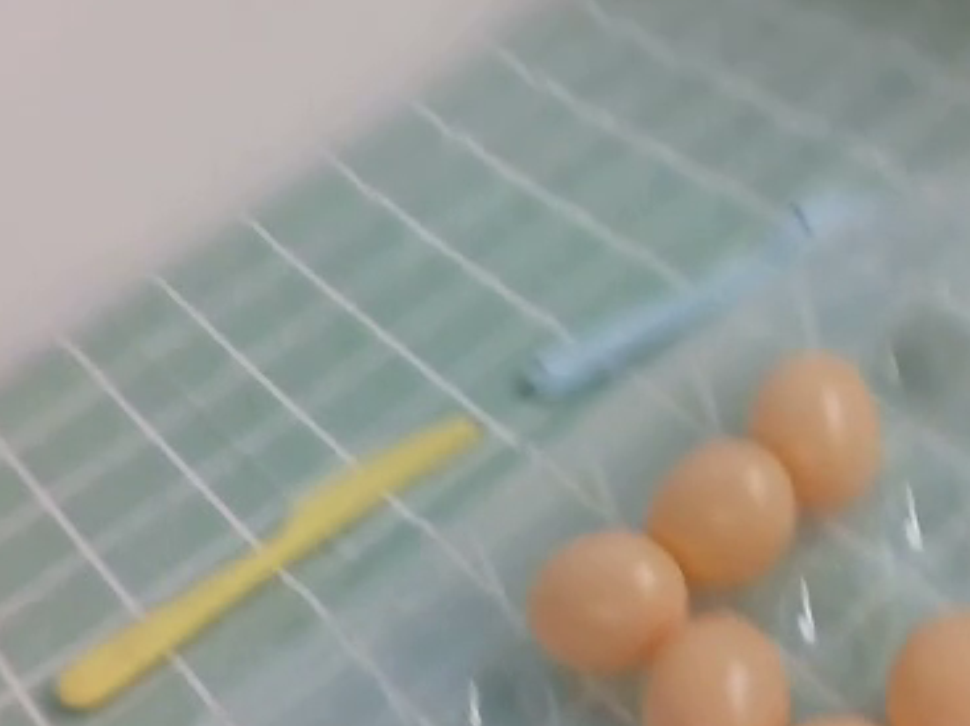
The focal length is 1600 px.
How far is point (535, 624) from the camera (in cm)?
51.2
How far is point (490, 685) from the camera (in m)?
0.540
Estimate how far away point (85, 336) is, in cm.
75.1
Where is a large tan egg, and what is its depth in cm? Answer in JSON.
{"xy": [725, 510], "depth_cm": 50.8}
